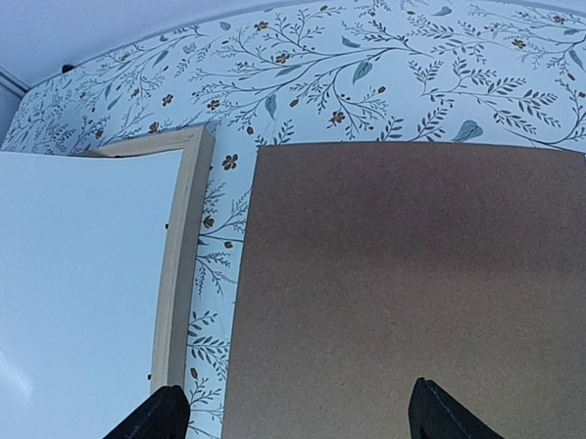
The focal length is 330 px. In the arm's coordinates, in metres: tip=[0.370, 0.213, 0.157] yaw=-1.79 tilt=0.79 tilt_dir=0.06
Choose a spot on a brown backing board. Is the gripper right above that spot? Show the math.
Brown backing board: at (402, 264)
Where the gripper would land: (351, 363)
Error right in the picture ≈ 0.042 m
Error up in the picture ≈ 0.071 m
Picture right, in the arm's axes = (cos(yaw), sin(yaw)) = (cos(-1.79), sin(-1.79)) = (-0.217, -0.976)
Picture up, in the arm's axes = (-sin(yaw), cos(yaw)) = (0.976, -0.217)
Move = error right × picture right + error up × picture up = 0.042 × (-0.217, -0.976) + 0.071 × (0.976, -0.217) = (0.060, -0.056) m
Target = tip + move = (0.370, 0.213) + (0.060, -0.056) = (0.430, 0.157) m
Distance to move = √(0.060² + (-0.056)²) = 0.082 m
Lined up (within 0.02 m)? 0.082 ≥ 0.02, so no
